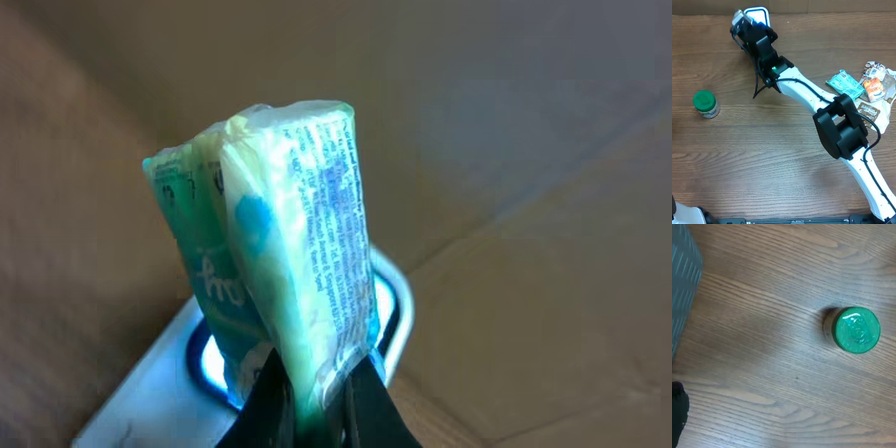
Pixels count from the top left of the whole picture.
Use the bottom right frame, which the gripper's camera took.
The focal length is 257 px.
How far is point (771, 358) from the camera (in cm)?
41.8
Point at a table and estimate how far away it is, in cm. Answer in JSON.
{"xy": [795, 258], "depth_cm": 42.9}
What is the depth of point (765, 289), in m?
0.420
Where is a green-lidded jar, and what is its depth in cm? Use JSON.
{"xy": [856, 329], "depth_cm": 35.3}
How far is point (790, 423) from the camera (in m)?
0.419
